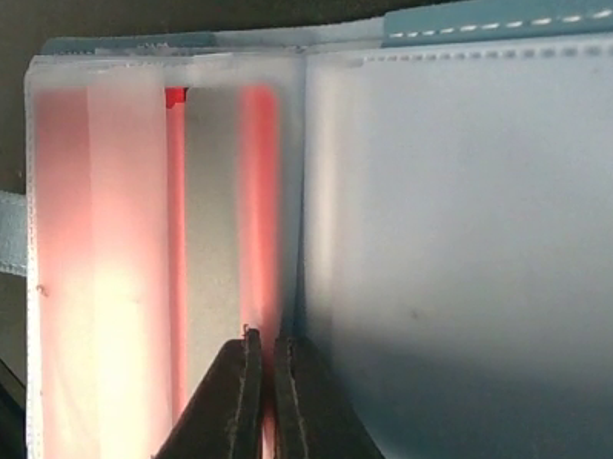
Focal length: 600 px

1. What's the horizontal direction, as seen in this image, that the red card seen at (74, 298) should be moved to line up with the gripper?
right
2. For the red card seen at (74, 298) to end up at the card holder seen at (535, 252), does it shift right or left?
right
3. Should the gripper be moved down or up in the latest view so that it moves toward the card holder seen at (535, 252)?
up
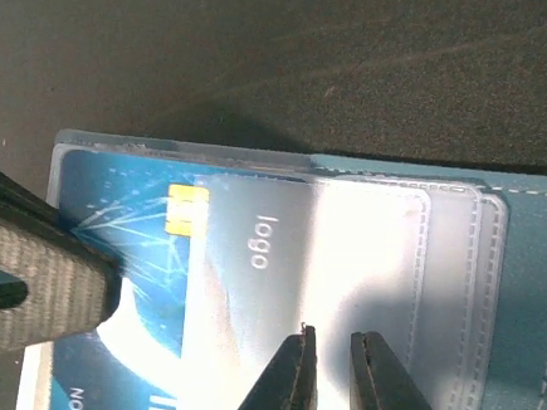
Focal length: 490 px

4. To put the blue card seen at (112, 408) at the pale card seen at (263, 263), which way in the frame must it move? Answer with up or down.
up
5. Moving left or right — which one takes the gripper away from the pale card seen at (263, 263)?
right
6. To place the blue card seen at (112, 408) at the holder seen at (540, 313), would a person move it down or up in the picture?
up
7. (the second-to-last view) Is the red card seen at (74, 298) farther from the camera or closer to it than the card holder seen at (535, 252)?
farther
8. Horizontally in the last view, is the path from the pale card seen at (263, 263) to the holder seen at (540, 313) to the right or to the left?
right
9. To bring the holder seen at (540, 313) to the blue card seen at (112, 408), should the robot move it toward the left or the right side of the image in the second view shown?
left
